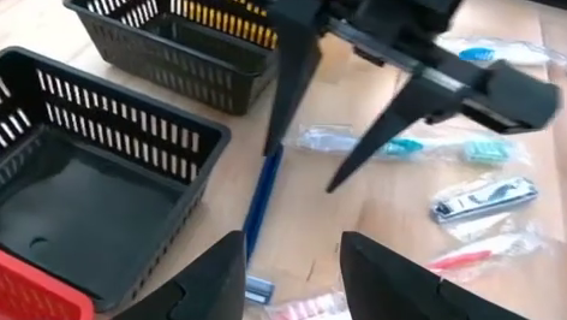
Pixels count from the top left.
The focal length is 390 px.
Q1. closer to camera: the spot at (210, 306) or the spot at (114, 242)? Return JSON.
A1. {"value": "spot at (210, 306)"}

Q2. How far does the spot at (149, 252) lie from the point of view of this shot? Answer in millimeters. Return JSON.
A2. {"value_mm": 164}

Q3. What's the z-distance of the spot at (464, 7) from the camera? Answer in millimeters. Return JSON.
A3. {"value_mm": 457}

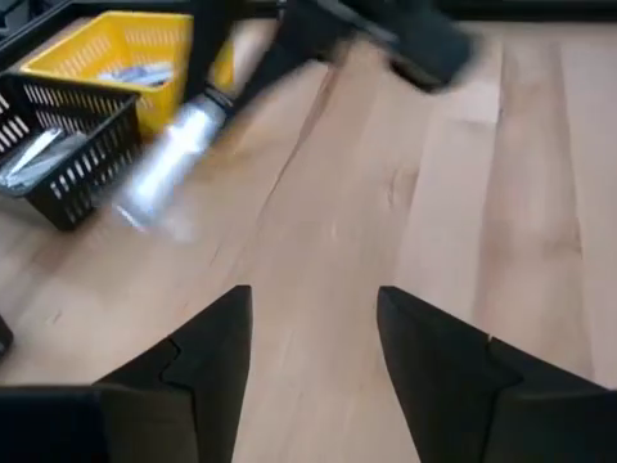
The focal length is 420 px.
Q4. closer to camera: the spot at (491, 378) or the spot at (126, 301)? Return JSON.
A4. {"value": "spot at (491, 378)"}

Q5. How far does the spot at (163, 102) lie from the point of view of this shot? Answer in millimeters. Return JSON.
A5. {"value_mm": 295}

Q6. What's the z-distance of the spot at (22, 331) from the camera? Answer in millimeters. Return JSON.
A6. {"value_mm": 227}

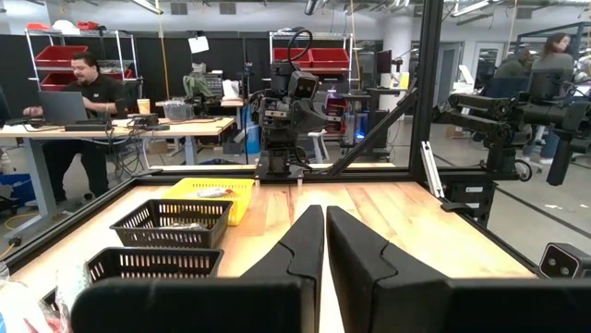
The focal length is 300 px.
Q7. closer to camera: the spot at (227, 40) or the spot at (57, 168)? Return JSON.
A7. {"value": "spot at (57, 168)"}

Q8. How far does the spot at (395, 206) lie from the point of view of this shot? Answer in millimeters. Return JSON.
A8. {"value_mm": 627}

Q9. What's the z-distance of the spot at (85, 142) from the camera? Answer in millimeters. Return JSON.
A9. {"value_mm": 2313}

